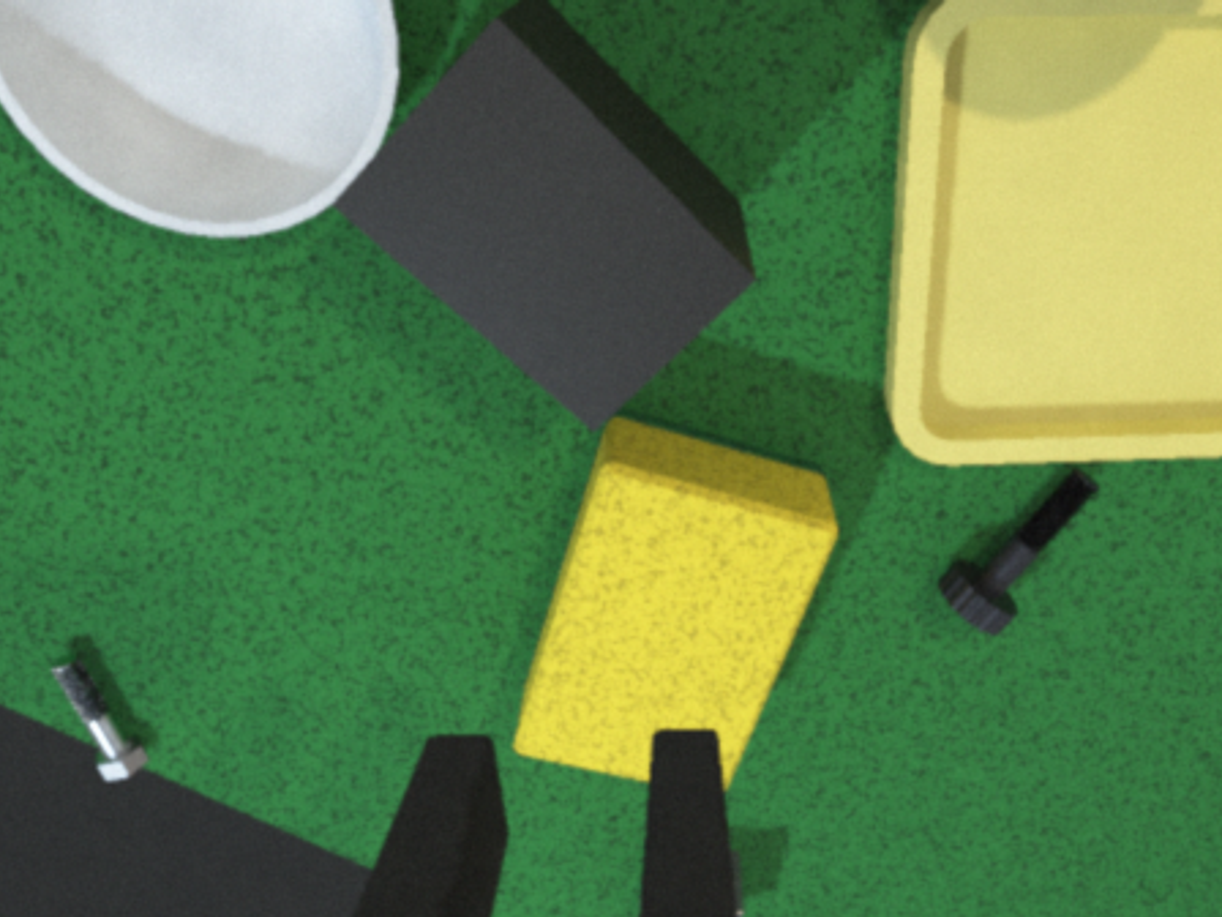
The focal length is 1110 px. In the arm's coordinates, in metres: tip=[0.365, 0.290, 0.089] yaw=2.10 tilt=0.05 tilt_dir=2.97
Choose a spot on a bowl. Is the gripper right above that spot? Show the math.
Bowl: pixel (197, 99)
Where the gripper would land: (621, 404)
Error right in the picture ≈ -0.098 m
Error up in the picture ≈ 0.054 m
Picture right, in the arm's axes = (cos(yaw), sin(yaw)) = (cos(2.10), sin(2.10)) = (-0.505, 0.863)
Picture up, in the arm's axes = (-sin(yaw), cos(yaw)) = (-0.863, -0.505)
Move = error right * picture right + error up * picture up = -0.098 * (-0.505, 0.863) + 0.054 * (-0.863, -0.505) = (0.003, -0.112) m
New position = tip + move = (0.365, 0.290) + (0.003, -0.112) = (0.368, 0.178) m
Length of the move = sqrt(0.003^2 + (-0.112)^2) = 0.112 m
Lined up (within 0.02 m)? 0.112 >= 0.02, so no
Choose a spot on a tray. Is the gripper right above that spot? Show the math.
Tray: pixel (1215, 219)
Where the gripper would land: (621, 404)
Error right in the picture ≈ 0.152 m
Error up in the picture ≈ 0.020 m
Picture right, in the arm's axes = (cos(yaw), sin(yaw)) = (cos(2.10), sin(2.10)) = (-0.505, 0.863)
Picture up, in the arm's axes = (-sin(yaw), cos(yaw)) = (-0.863, -0.505)
Move = error right * picture right + error up * picture up = 0.152 * (-0.505, 0.863) + 0.020 * (-0.863, -0.505) = (-0.094, 0.121) m
New position = tip + move = (0.365, 0.290) + (-0.094, 0.121) = (0.271, 0.411) m
Length of the move = sqrt((-0.094)^2 + 0.121^2) = 0.153 m
Lined up (within 0.02 m)? 0.153 >= 0.02, so no
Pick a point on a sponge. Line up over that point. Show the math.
Sponge: pixel (672, 596)
Where the gripper would land: (621, 404)
Error right in the picture ≈ 0.008 m
Error up in the picture ≈ -0.068 m
Picture right, in the arm's axes = (cos(yaw), sin(yaw)) = (cos(2.10), sin(2.10)) = (-0.505, 0.863)
Picture up, in the arm's axes = (-sin(yaw), cos(yaw)) = (-0.863, -0.505)
Move = error right * picture right + error up * picture up = 0.008 * (-0.505, 0.863) + (-0.068) * (-0.863, -0.505) = (0.055, 0.041) m
New position = tip + move = (0.365, 0.290) + (0.055, 0.041) = (0.420, 0.331) m
Length of the move = sqrt(0.055^2 + 0.041^2) = 0.069 m
Lined up before the move (within 0.02 m)? 0.069 >= 0.02, so no
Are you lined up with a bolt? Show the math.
Bolt: pixel (991, 579)
Where the gripper would land: (621, 404)
Error right in the picture ≈ 0.100 m
Error up in the picture ≈ -0.081 m
Picture right, in the arm's axes = (cos(yaw), sin(yaw)) = (cos(2.10), sin(2.10)) = (-0.505, 0.863)
Picture up, in the arm's axes = (-sin(yaw), cos(yaw)) = (-0.863, -0.505)
Move = error right * picture right + error up * picture up = 0.100 * (-0.505, 0.863) + (-0.081) * (-0.863, -0.505) = (0.019, 0.127) m
New position = tip + move = (0.365, 0.290) + (0.019, 0.127) = (0.384, 0.417) m
Length of the move = sqrt(0.019^2 + 0.127^2) = 0.128 m
Lined up (within 0.02 m)? 0.128 >= 0.02, so no
